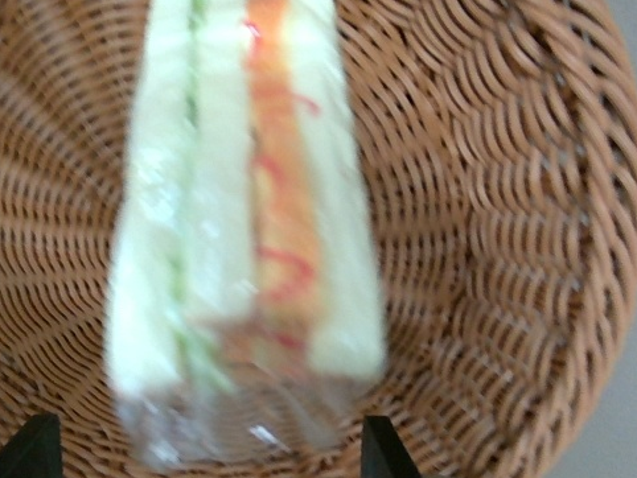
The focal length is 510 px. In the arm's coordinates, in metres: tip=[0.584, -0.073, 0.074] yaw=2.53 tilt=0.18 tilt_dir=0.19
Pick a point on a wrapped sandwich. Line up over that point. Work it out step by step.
Wrapped sandwich: at (243, 200)
Spot straight below the gripper: (215, 423)
Error right in the picture ≈ 0.013 m
Error up in the picture ≈ 0.077 m
Picture right, in the arm's axes = (cos(yaw), sin(yaw)) = (cos(2.53), sin(2.53)) = (-0.819, 0.574)
Picture up, in the arm's axes = (-sin(yaw), cos(yaw)) = (-0.574, -0.819)
Move = error right * picture right + error up * picture up = 0.013 * (-0.819, 0.574) + 0.077 * (-0.574, -0.819) = (-0.055, -0.056) m
New position = tip + move = (0.584, -0.073) + (-0.055, -0.056) = (0.529, -0.129) m
Distance to move = sqrt((-0.055)^2 + (-0.056)^2) = 0.078 m
Lined up to begin with (within 0.02 m)? 0.078 >= 0.02, so no
